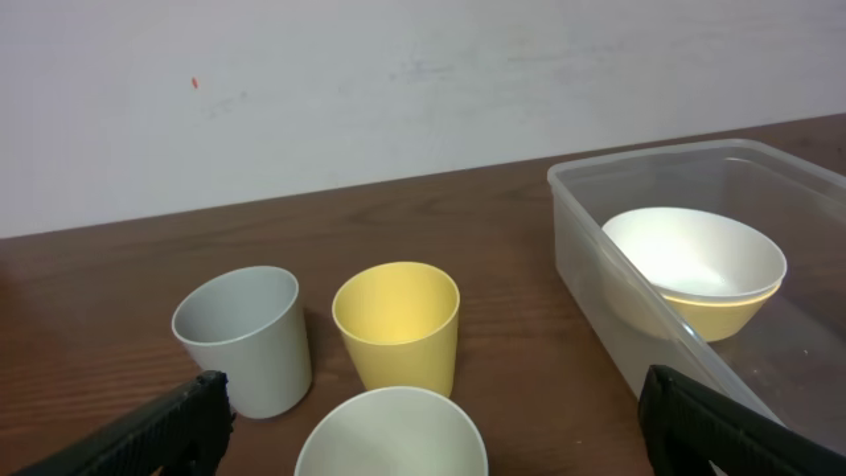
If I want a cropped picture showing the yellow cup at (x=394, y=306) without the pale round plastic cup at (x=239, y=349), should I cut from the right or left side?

left

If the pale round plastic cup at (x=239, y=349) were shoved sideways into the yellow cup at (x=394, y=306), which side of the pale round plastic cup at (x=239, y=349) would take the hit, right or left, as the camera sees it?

right

